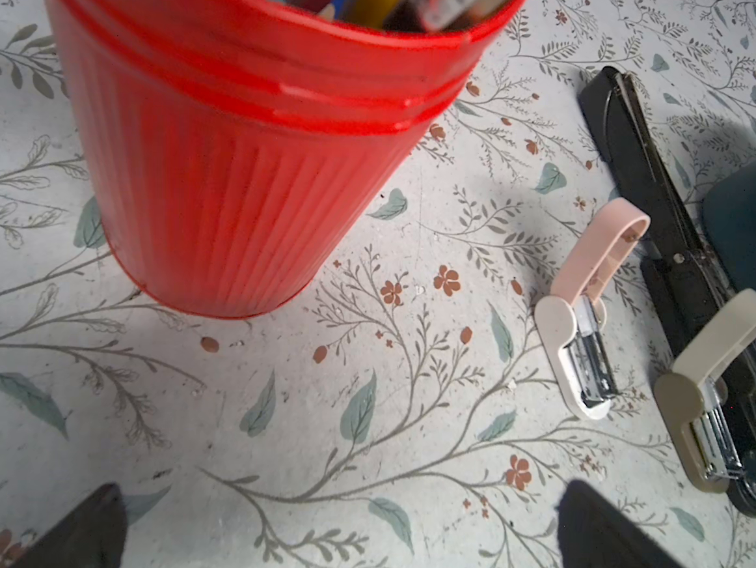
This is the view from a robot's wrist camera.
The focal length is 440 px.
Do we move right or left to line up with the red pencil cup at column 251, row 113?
left

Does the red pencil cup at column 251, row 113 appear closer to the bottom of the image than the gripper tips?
no

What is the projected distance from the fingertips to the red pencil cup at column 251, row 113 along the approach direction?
14 mm

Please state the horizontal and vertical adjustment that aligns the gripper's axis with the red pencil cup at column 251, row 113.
14 mm left, 75 mm up

